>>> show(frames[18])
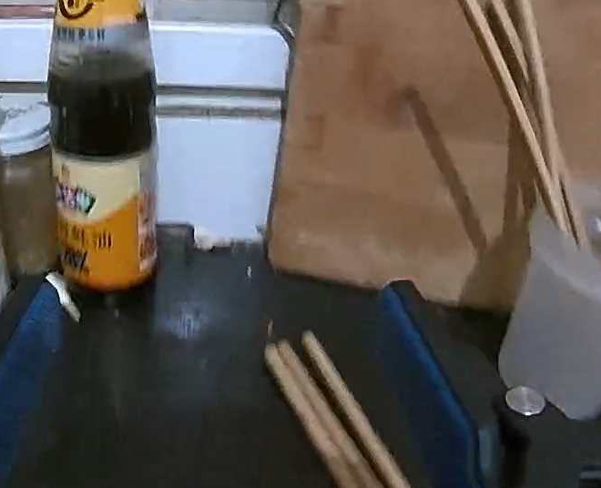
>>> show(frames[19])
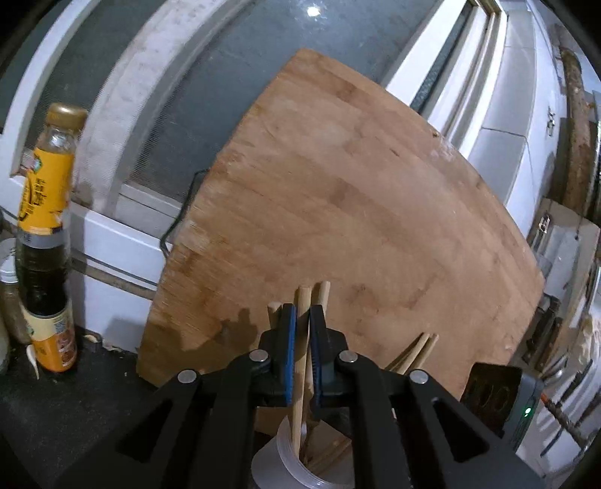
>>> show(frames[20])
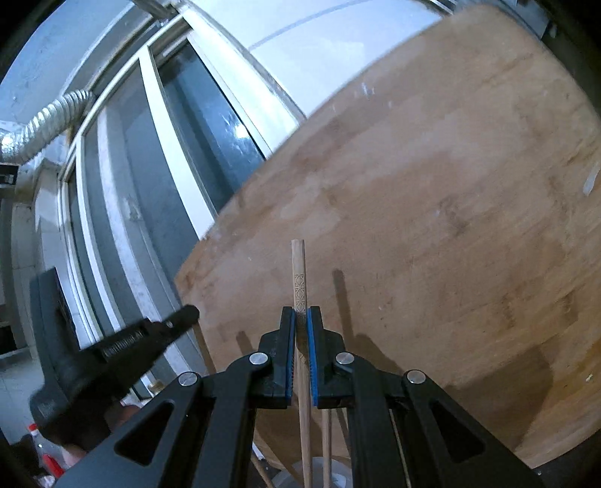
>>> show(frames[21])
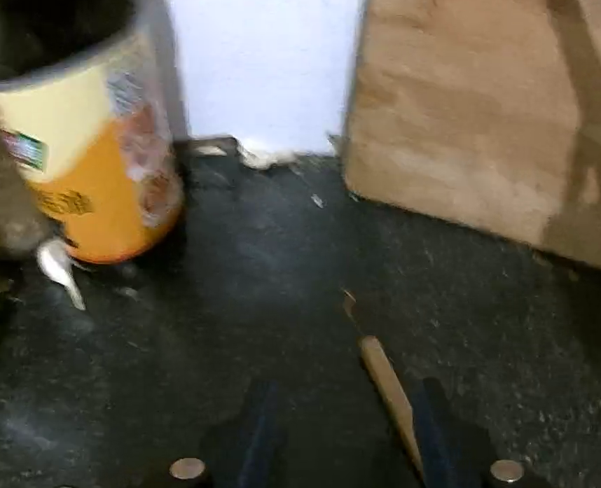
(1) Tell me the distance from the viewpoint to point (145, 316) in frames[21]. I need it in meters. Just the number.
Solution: 0.164
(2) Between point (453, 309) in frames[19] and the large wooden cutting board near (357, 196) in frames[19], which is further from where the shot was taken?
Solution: point (453, 309) in frames[19]
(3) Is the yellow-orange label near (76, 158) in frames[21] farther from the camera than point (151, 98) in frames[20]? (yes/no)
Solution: No
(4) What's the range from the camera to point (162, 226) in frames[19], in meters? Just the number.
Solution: 0.234
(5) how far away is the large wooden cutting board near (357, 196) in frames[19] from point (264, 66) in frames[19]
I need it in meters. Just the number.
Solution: 0.197
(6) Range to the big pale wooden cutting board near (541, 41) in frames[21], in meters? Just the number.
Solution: 0.128
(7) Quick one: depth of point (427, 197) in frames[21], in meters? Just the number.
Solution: 0.190
